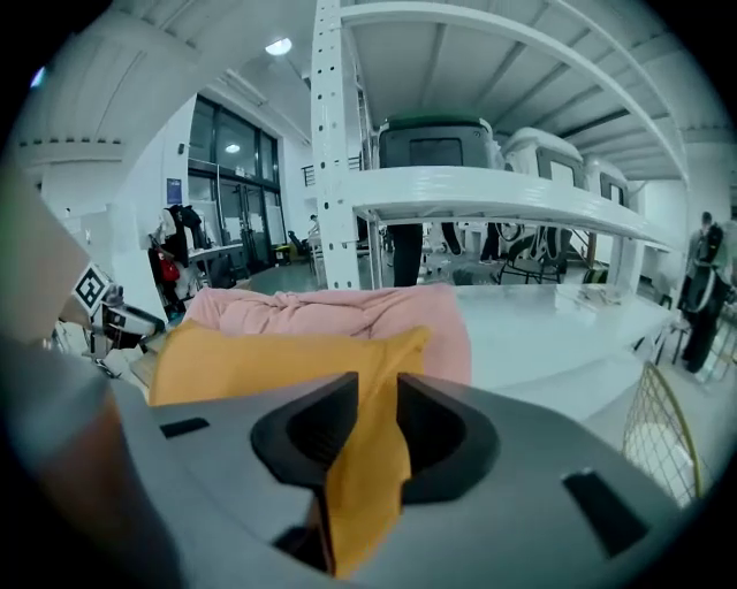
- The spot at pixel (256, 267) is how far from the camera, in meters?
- It's roughly 4.157 meters from the lens.
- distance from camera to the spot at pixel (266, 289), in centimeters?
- I'd say 251.4 centimeters.
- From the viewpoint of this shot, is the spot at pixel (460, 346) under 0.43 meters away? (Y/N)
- Y
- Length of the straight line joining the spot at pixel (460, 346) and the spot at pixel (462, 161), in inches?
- That's roughly 14.8 inches.
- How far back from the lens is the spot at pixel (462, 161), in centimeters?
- 29.9 centimeters, roughly.
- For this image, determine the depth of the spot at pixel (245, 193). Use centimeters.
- Depth: 362.7 centimeters.
